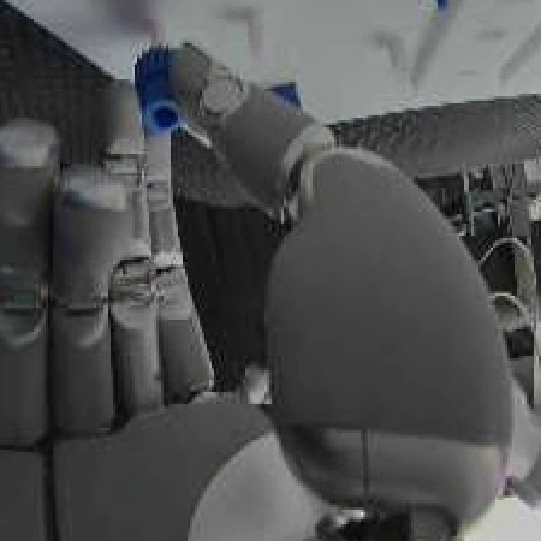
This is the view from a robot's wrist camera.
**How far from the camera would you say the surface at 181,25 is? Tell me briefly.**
Maybe 11.2 cm.

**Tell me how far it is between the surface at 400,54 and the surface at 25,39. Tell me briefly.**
It's about 18.1 cm.

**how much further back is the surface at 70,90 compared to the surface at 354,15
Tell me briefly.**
It's 2.3 cm farther away.

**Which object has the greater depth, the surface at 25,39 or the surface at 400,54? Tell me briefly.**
The surface at 400,54 is the more distant one.

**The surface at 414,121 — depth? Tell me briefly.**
27.6 cm from the camera.

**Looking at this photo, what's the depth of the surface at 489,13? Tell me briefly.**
It's roughly 10.9 cm from the lens.

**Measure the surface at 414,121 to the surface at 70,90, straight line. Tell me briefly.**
I get 28.2 cm.

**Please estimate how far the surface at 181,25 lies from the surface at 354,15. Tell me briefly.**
My estimate is 7.5 cm.

